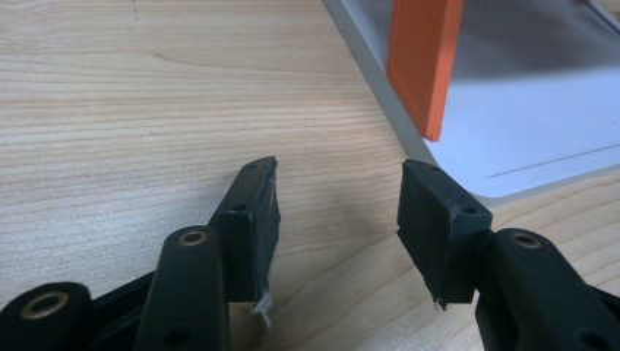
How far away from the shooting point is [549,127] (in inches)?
6.38

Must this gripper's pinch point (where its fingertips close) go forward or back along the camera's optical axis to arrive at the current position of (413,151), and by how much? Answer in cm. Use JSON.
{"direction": "forward", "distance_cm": 2.2}

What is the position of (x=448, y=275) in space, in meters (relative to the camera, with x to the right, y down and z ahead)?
(0.032, 0.023, 0.074)

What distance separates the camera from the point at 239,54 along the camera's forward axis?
0.145 m

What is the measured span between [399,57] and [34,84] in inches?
5.50

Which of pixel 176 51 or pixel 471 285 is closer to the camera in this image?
pixel 471 285

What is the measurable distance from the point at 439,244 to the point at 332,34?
0.438ft

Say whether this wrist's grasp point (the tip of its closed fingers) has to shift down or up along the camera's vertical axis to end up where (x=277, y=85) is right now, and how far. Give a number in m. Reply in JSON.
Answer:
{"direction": "up", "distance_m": 0.048}

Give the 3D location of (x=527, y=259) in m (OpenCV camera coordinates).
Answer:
(0.042, 0.016, 0.060)

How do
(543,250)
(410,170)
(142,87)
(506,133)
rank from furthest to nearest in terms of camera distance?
(506,133) → (142,87) → (410,170) → (543,250)

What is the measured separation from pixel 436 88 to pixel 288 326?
0.321ft

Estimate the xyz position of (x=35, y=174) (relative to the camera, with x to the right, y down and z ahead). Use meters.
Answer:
(-0.085, 0.000, 0.098)

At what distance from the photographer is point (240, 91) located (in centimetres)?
13.5

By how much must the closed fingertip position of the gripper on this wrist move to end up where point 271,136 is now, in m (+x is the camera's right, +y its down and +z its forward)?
(-0.025, -0.023, 0.013)

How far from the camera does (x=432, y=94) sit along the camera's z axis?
12.0 centimetres

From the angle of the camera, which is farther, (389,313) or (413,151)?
(413,151)

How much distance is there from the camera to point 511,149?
0.146 metres

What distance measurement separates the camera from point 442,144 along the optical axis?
131mm

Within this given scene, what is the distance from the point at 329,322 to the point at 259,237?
0.043 metres

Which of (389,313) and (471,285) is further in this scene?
(389,313)

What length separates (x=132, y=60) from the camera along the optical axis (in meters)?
0.129

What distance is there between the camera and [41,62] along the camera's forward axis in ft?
0.389

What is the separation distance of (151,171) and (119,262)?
3.1 centimetres

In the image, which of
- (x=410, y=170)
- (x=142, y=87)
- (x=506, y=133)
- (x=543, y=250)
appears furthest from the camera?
(x=506, y=133)

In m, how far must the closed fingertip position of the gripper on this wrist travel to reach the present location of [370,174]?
0.023

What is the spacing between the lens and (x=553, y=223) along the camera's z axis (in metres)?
0.139
